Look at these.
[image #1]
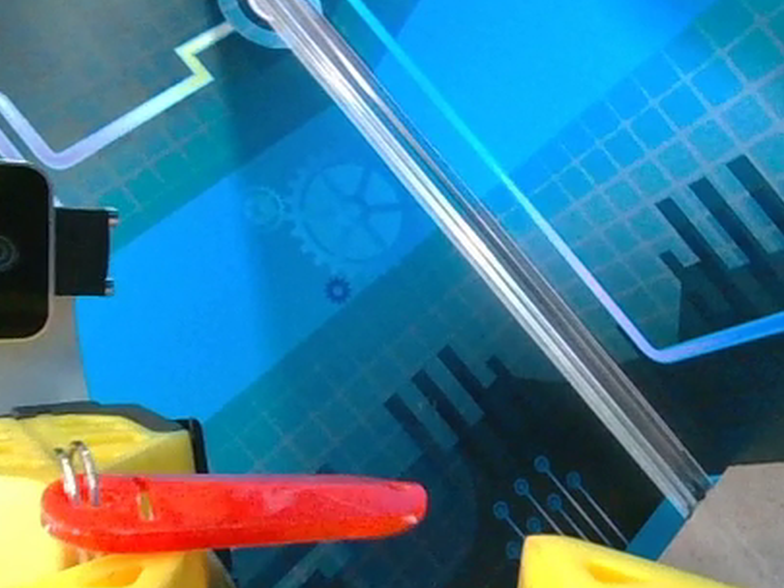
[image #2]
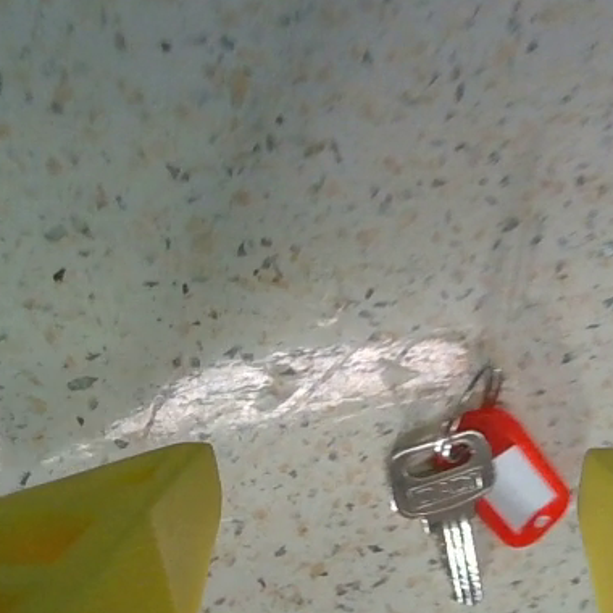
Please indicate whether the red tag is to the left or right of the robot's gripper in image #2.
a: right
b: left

a: right

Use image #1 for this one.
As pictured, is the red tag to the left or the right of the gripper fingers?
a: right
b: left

b: left

